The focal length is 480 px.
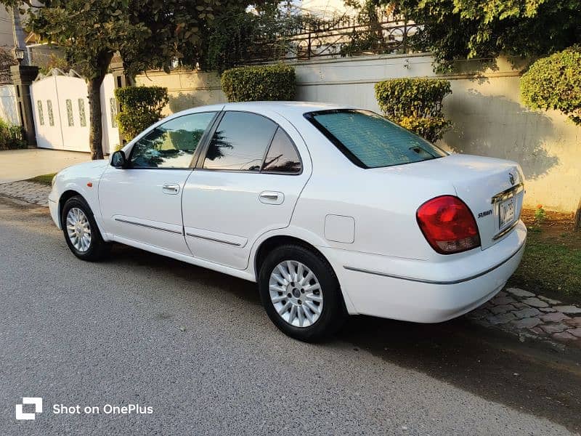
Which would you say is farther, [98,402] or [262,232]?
[262,232]

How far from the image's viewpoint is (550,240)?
17.8 ft

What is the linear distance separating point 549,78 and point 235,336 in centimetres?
437

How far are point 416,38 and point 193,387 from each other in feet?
21.0

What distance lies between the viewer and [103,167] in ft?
16.2

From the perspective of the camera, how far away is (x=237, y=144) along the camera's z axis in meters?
3.86

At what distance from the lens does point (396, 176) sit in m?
3.01

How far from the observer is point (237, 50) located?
394 inches

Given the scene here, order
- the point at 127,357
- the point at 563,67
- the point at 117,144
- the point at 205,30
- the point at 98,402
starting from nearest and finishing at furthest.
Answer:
the point at 98,402, the point at 127,357, the point at 563,67, the point at 205,30, the point at 117,144

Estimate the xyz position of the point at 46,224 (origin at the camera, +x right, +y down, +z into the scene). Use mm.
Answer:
(-3580, 90, 7082)

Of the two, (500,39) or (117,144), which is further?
(117,144)

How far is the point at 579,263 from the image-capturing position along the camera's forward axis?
15.4 feet

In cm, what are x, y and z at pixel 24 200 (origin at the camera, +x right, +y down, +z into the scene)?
(-480, -31, 872)

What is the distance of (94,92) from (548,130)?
7929 mm

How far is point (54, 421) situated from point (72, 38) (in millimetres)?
7267

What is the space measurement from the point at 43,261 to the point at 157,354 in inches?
109

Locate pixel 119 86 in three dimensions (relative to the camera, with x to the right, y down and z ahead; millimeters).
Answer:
(-4257, -3281, 12031)

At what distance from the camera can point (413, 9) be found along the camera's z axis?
6164mm

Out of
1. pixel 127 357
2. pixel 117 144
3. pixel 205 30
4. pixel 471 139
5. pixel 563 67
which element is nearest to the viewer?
pixel 127 357

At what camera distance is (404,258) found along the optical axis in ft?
9.38

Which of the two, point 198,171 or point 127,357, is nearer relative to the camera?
point 127,357

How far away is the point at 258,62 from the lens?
32.0 feet

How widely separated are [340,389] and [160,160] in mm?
2615
